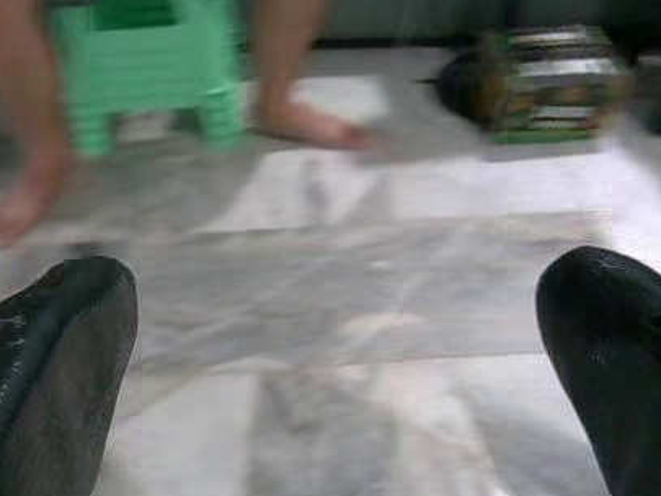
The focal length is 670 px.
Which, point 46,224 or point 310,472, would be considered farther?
point 46,224

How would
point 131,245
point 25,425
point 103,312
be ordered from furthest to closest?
point 131,245 → point 103,312 → point 25,425

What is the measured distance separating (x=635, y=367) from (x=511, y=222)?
1.096 m

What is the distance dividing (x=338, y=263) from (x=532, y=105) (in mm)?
491

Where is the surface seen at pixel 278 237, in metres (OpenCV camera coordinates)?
(-0.088, -0.018, 1.110)

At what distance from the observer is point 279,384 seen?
904mm

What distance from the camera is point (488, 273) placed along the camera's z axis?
3.446ft

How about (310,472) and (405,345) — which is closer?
(310,472)

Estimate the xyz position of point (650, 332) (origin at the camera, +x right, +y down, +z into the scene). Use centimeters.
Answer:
(3.6, 0.9, 7.5)

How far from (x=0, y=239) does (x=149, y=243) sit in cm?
25.0

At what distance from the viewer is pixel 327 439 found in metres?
0.848

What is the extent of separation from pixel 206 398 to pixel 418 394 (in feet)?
0.939

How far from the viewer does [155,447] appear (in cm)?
83.9

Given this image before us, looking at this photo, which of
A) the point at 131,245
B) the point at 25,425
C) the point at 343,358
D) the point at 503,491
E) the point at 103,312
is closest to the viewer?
the point at 25,425

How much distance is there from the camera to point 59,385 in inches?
2.74

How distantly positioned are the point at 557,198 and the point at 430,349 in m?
0.422

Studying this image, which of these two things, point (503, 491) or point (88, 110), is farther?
point (88, 110)

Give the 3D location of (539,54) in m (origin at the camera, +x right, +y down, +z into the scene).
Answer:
(0.386, -0.358, 1.245)

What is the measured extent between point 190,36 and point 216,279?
440 mm

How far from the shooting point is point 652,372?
0.074m

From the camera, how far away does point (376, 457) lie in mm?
831

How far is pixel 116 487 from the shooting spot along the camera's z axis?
803mm

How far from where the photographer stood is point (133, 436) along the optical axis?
84.9 cm
